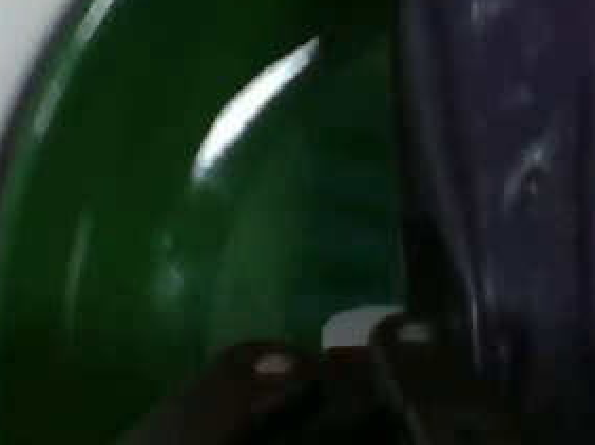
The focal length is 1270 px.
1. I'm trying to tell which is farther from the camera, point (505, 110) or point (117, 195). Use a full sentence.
Of point (505, 110) and point (117, 195), the more distant from the viewpoint is point (117, 195).
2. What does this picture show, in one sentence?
It shows a blurry close-up of a shiny green, curved surface with a dark purplish object beside it.
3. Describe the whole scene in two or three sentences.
A glossy, rounded green surface, perhaps a plate or bowl, fills much of this dim, blurry close-up. A dark purplish object runs down the right side, and dark shapes that may be gripper fingers show at the bottom with a small pale patch between them. A bit of pale background is visible in the top left corner.
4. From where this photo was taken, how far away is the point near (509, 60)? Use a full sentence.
The distance between the lens and the point near (509, 60) is 178 mm.
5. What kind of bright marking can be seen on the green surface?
It has shiny white streaks that look like reflected light.
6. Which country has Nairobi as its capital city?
Nairobi is the capital of Kenya.
